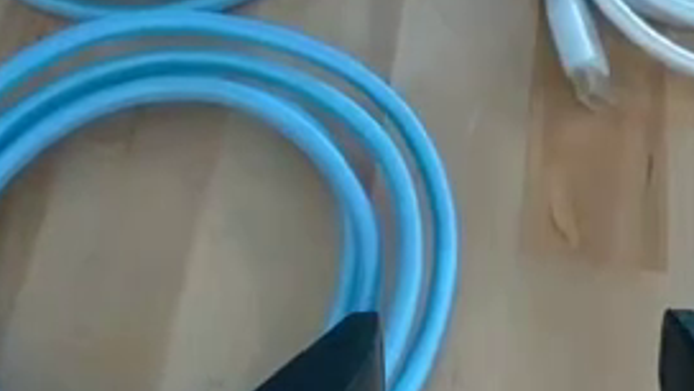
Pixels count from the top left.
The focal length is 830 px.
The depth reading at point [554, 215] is 24 cm.
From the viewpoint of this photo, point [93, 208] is 25 cm away.
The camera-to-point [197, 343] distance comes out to 23 cm.
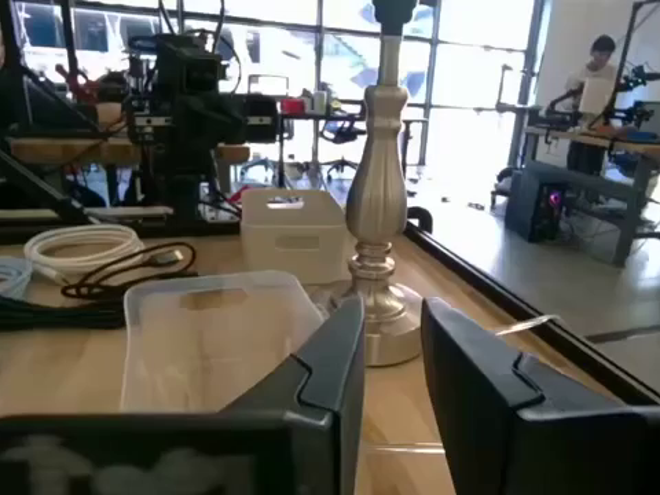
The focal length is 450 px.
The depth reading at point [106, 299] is 53 cm.
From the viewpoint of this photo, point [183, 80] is 56 cm away.
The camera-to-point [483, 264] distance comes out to 286 cm.
